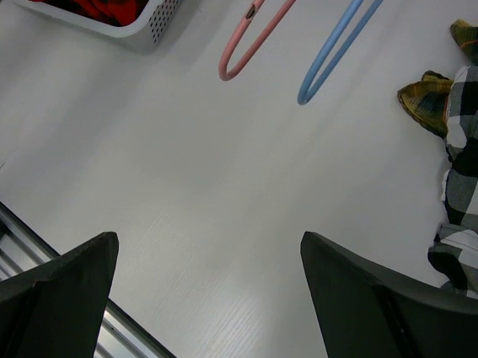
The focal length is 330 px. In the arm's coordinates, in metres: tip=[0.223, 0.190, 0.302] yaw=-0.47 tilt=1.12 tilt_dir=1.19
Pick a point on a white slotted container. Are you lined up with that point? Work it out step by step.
White slotted container: at (142, 36)
Going straight down, the gripper lands at: (252, 261)
Offset right in the image ≈ -0.130 m
Offset up in the image ≈ 0.294 m
Image right, in the arm's axes = (cos(yaw), sin(yaw)) = (cos(-0.47), sin(-0.47)) = (0.892, -0.453)
Image up, in the arm's axes = (-sin(yaw), cos(yaw)) = (0.453, 0.892)
Move = offset right * image right + offset up * image up = -0.130 * (0.892, -0.453) + 0.294 * (0.453, 0.892) = (0.017, 0.321) m
Target = tip + move = (0.223, 0.190) + (0.017, 0.321) = (0.240, 0.511) m
Distance to move = sqrt(0.017^2 + 0.321^2) = 0.321 m
Lined up (within 0.02 m)? 0.321 >= 0.02, so no
